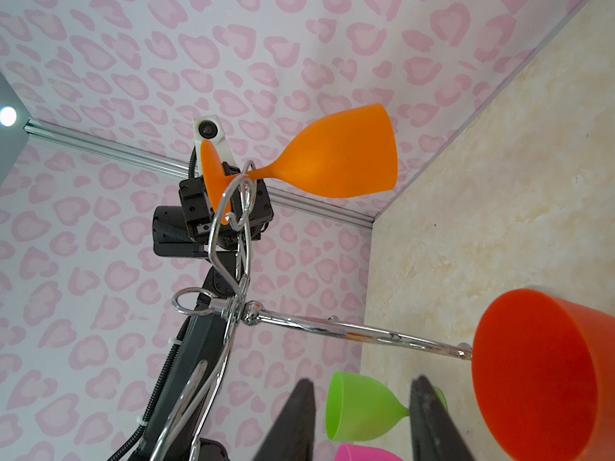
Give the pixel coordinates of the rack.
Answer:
(301, 320)

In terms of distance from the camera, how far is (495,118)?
1.521 feet

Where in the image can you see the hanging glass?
(335, 153)

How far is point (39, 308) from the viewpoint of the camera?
82.7 cm

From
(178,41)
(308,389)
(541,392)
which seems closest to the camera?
(308,389)

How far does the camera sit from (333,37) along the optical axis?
1.678 feet

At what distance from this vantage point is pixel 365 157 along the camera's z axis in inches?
11.43

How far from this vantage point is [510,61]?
1.489 ft

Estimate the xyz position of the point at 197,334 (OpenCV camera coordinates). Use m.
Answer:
(-0.140, 0.129, 0.454)

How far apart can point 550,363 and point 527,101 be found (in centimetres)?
37.3

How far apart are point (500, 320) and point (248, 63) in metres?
0.60

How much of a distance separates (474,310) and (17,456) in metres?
0.91

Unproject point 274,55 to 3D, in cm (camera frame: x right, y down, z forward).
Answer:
(-5.5, -29.9, 57.7)

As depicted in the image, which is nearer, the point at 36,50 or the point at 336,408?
the point at 336,408

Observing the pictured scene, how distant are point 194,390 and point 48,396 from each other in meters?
0.55

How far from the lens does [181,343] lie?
46.1cm

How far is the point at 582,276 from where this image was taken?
0.28 m

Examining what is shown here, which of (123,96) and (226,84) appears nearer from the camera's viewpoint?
(226,84)

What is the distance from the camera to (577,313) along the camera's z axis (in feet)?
0.45
